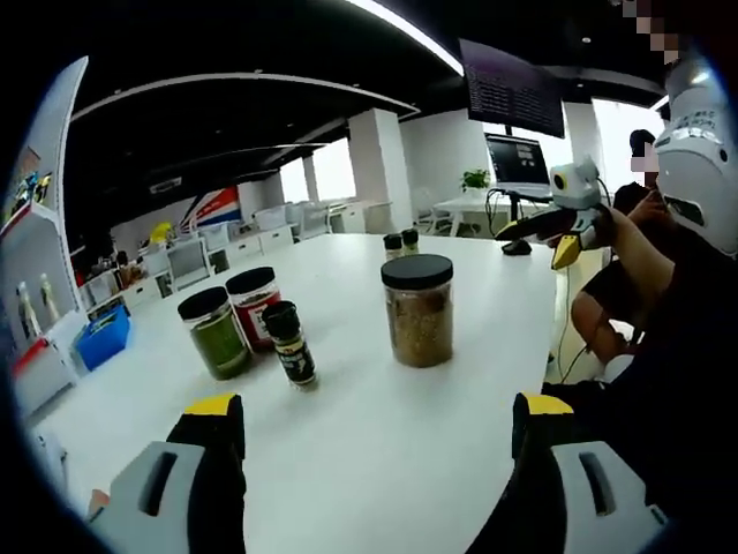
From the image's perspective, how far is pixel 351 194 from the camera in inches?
207.78

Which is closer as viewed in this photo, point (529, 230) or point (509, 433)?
point (509, 433)

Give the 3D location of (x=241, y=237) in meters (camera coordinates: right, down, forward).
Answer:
(-1.535, -0.494, 2.420)

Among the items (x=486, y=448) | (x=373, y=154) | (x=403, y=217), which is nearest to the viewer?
(x=486, y=448)

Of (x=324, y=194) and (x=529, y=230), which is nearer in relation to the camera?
(x=529, y=230)

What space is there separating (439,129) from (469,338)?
522.2 cm

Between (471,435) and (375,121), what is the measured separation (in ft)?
15.418

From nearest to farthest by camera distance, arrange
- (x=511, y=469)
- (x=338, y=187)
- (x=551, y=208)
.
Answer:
(x=511, y=469) → (x=551, y=208) → (x=338, y=187)

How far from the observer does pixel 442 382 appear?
25.9 centimetres

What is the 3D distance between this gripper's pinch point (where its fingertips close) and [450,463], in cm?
13.2

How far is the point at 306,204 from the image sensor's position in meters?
2.703

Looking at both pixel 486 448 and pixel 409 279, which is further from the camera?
pixel 409 279

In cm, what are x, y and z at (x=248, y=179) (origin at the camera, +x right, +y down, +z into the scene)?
(-368.7, -289.5, 583.6)

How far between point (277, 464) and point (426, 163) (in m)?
5.456

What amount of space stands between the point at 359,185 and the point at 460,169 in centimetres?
207.3

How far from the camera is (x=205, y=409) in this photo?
0.239 feet

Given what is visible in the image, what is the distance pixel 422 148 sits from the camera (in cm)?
468.0

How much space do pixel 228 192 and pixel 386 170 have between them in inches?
199.43

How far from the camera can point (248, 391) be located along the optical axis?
27.3 centimetres

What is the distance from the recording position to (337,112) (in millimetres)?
3883

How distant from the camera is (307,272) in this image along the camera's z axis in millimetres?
728

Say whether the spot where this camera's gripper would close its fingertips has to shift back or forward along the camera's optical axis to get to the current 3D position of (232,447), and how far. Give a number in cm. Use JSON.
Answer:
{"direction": "back", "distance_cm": 6.5}

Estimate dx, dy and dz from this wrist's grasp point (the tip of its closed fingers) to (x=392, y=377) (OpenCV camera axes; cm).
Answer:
(2.1, 6.7, 15.6)

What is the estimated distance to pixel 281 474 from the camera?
0.531ft

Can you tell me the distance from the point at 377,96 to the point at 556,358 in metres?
4.245

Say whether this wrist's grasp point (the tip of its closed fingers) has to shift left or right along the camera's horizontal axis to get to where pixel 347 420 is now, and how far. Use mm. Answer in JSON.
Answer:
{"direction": "left", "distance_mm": 29}

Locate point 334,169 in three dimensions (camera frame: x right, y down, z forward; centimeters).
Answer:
(-101.7, -266.2, 532.8)
